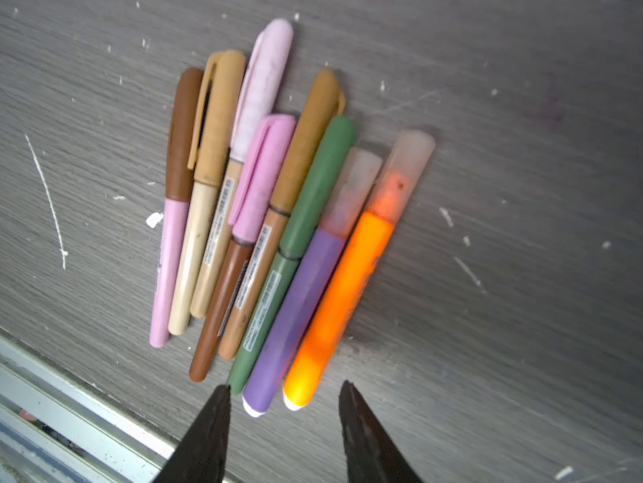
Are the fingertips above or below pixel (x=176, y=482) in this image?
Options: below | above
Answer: above
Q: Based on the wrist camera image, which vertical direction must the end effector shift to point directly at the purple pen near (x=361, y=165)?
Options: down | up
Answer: up
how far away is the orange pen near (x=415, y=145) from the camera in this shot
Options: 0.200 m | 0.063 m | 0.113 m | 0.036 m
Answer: 0.113 m
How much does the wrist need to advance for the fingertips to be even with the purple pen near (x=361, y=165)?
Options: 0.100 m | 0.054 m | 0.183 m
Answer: 0.054 m
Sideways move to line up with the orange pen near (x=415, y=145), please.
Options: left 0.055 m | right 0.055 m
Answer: right 0.055 m
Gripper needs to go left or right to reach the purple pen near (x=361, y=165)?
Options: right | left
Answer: right
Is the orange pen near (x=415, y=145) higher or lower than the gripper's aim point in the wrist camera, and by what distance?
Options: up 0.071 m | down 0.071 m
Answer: up 0.071 m
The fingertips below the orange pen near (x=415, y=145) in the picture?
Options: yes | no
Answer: yes
